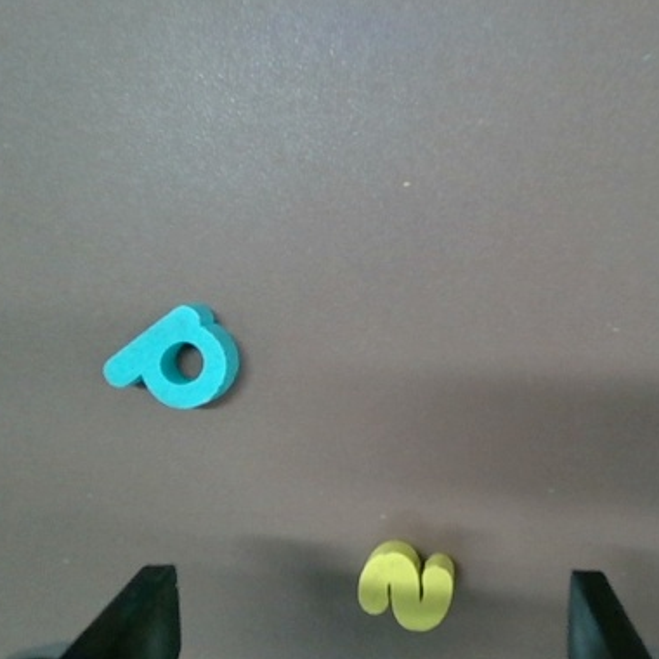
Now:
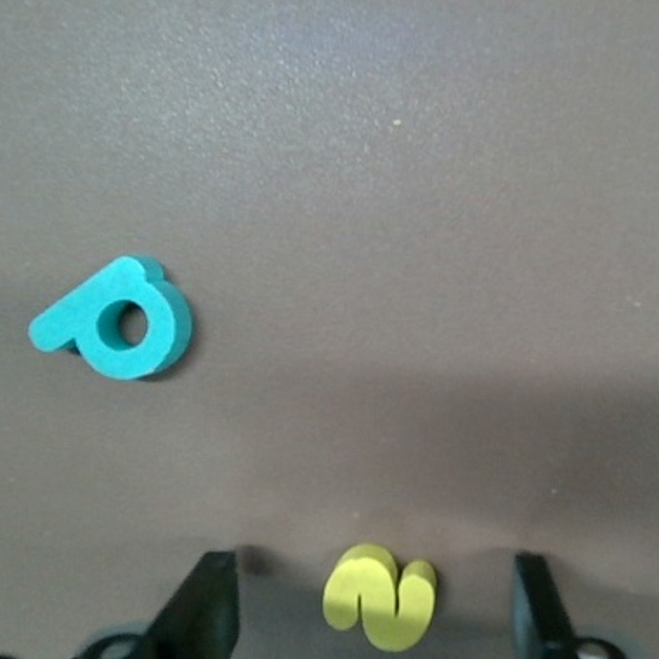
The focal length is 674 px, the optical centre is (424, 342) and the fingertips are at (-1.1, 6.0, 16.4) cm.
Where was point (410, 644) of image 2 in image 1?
[433, 625]
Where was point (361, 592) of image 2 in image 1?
[390, 581]
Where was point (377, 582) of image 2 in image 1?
[404, 573]
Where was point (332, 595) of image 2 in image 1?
[365, 585]
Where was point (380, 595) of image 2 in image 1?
[407, 584]
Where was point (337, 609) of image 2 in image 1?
[370, 597]
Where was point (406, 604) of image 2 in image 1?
[429, 591]
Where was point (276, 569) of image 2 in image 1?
[317, 563]
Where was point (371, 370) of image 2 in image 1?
[393, 392]
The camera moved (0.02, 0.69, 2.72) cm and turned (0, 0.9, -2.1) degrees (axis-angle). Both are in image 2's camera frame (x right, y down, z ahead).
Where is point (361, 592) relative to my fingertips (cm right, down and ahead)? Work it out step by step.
Match in image 1: (390, 581)
Lens distortion: small
With the camera's turn undone = (390, 581) rotated by (0, -0.9, 2.1) degrees = (371, 580)
Shift in y = 580 - 592 = -12 px
Pixels from centre = 580 - 342 = 238 px
Depth = (focal length * move down - pixels from centre * move ahead) / shift = (674 * 0.69 - 238 * 2.72) / (-12) = (465.06 - 647.36) / (-12) = -182.3 / (-12) = 15.2 cm
Right of the camera = (x - centre x) * depth / focal length = (361 - 424) * 15.2 / 674 = -1.4 cm
Down from the camera = (y - centre y) * depth / focal length = (592 - 342) * 15.2 / 674 = 5.6 cm
From the fingertips = (right, down, depth) - fingertips = (-1.4, 5.6, 15.2) - (-1.1, 6.0, 16.4) = (-0.3, -0.4, -1.2) cm
Is that point where the fingertips would close? yes
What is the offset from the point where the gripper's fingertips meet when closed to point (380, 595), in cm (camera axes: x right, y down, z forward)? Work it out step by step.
Match in image 1: (407, 584)
Lens distortion: small
With the camera's turn undone = (407, 584) rotated by (0, -0.9, 2.1) degrees = (388, 583)
Shift in y = 583 - 595 = -12 px
Pixels from centre = 583 - 342 = 241 px
Depth = (focal length * move down - pixels from centre * move ahead) / shift = (674 * 0.69 - 241 * 2.72) / (-12) = (465.06 - 655.52) / (-12) = -190.46 / (-12) = 15.9 cm
Right of the camera = (x - centre x) * depth / focal length = (380 - 424) * 15.9 / 674 = -1.0 cm
Down from the camera = (y - centre y) * depth / focal length = (595 - 342) * 15.9 / 674 = 6.0 cm
From the fingertips = (right, down, depth) - fingertips = (-1.0, 6.0, 15.9) - (-1.1, 6.0, 16.4) = (0.1, 0.0, -0.5) cm
Is that point where the fingertips would close? yes
